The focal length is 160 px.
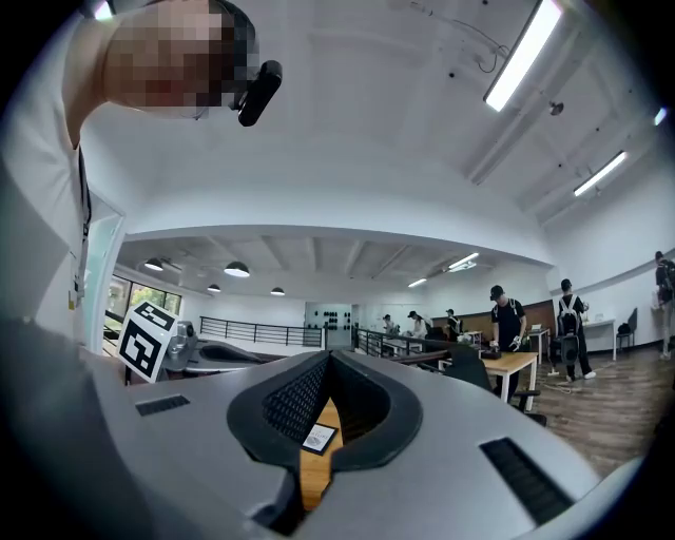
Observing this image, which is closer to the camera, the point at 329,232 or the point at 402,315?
the point at 329,232

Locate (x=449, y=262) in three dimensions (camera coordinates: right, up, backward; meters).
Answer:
(3.915, 0.252, -4.849)

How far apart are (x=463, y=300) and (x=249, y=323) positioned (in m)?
8.32

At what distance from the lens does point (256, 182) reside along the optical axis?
157.7cm

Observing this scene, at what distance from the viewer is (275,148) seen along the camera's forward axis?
179.7 cm

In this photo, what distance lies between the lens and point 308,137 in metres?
1.91

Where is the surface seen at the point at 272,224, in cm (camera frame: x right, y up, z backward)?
(-61.1, 43.1, -142.7)

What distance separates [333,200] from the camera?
1565mm

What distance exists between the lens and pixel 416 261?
16.526ft

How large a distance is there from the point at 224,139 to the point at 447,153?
11.433 ft

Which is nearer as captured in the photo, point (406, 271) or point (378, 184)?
point (378, 184)

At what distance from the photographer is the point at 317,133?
1.93 meters

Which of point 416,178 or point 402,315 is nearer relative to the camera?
point 416,178

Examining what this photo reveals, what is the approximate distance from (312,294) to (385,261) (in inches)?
125.01

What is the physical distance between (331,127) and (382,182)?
1.12 meters

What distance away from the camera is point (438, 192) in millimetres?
1807

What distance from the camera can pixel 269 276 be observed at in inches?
252.54
